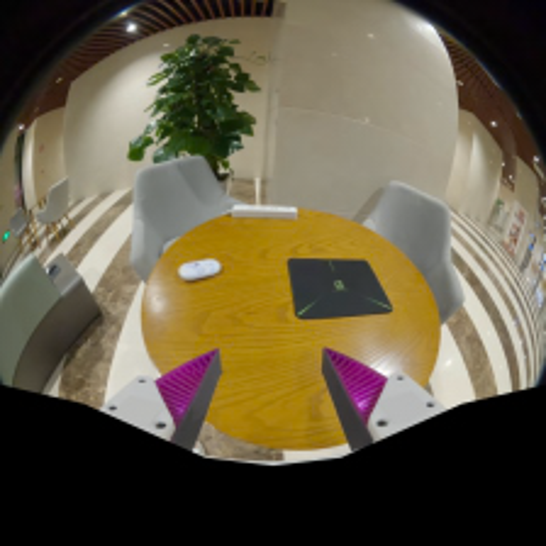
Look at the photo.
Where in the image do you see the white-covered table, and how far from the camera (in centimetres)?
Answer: I don't see the white-covered table anywhere in the frame.
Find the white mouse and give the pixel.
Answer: [198, 269]
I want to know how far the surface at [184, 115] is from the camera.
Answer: 110.2 cm
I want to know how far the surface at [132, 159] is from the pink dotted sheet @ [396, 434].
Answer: I don't see a pink dotted sheet.
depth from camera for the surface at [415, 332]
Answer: 41.5 cm
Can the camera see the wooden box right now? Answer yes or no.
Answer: no
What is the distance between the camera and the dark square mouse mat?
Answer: 50.9 cm
